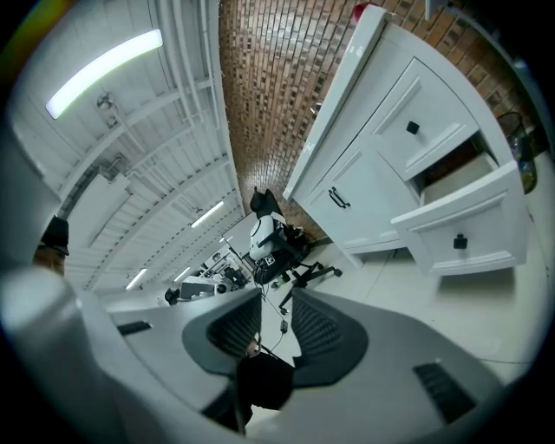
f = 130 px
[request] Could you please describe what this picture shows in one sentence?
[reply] A fisheye view, tilted sideways, looks past a gripper's dark ridged fingers into a large room with a brick wall, a white cabinet, a wheeled chair-like base and long ceiling lights.
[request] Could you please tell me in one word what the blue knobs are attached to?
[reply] Drawers (the knobs are black, not blue).
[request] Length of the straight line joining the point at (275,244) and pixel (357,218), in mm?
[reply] 625
